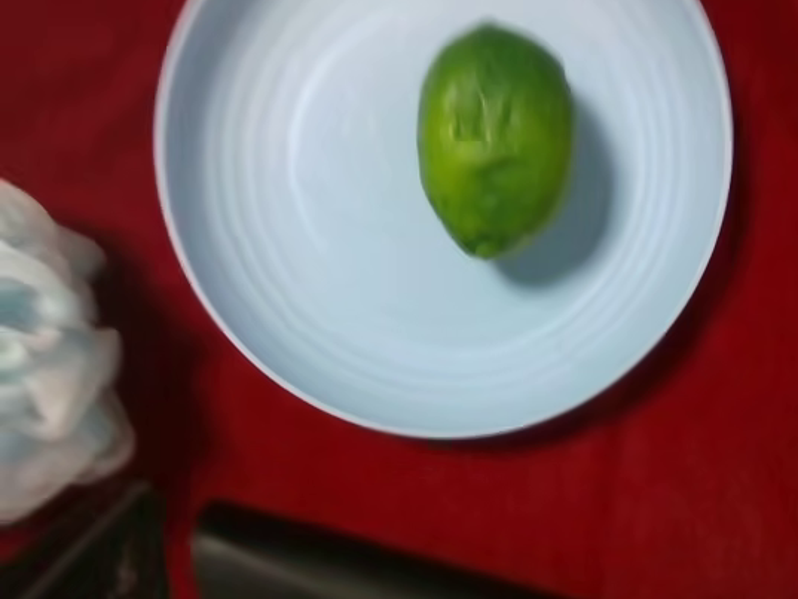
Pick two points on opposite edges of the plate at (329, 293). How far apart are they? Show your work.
Actual size ~ 22.1 cm
Edges: (161, 195), (727, 195)
Size in the image = 727 - 161 = 566 px
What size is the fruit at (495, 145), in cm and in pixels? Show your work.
Actual size ~ 8.6 cm
Edges: (495, 24), (495, 257)
Size in the image = 257 - 24 = 233 px
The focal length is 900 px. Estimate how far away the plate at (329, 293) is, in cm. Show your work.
Distance from the camera = focal length * actual size / size in the image = 900 * 22.1 / 566 = 35.1 cm
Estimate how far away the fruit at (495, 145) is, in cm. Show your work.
Distance from the camera = focal length * actual size / size in the image = 900 * 8.6 / 233 = 33.2 cm
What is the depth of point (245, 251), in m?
0.38
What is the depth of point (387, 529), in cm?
38.8
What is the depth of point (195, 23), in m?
0.36
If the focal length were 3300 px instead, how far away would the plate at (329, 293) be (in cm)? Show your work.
Distance from the camera = focal length * actual size / size in the image = 3300 * 22.1 / 566 = 128.9 cm
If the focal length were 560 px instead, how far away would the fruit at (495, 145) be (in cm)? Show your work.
Distance from the camera = focal length * actual size / size in the image = 560 * 8.6 / 233 = 20.7 cm
